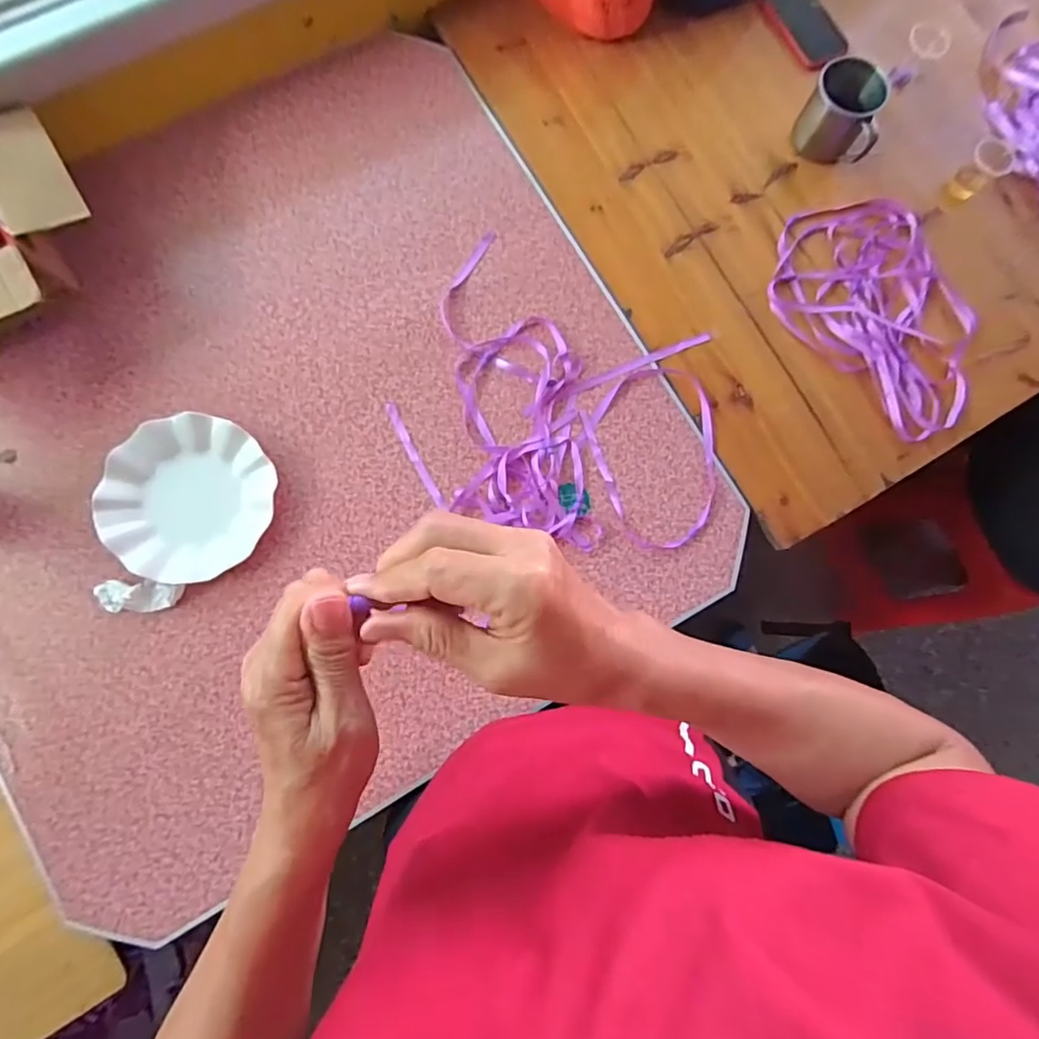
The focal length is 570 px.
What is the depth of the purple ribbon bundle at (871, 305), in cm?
71.6
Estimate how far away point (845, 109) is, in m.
0.682
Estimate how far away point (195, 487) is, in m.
0.620
